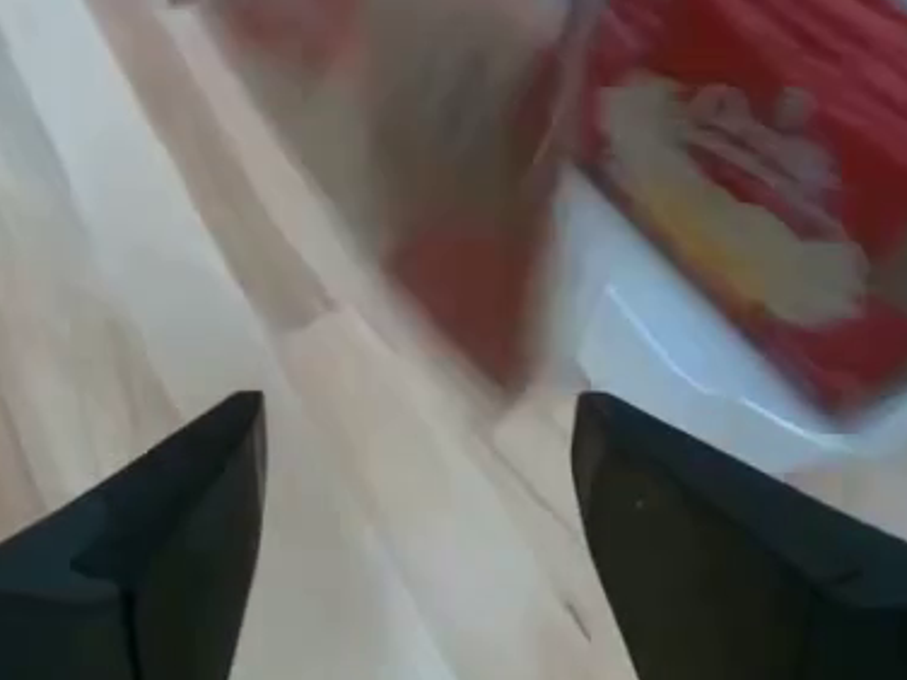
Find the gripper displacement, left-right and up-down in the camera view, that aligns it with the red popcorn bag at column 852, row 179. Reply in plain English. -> To line the gripper up with the red popcorn bag at column 852, row 179, it should move 14.6 centimetres to the right and 0.3 centimetres up.
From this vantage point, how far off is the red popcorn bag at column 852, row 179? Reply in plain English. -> The range from the camera to the red popcorn bag at column 852, row 179 is 24.3 centimetres.
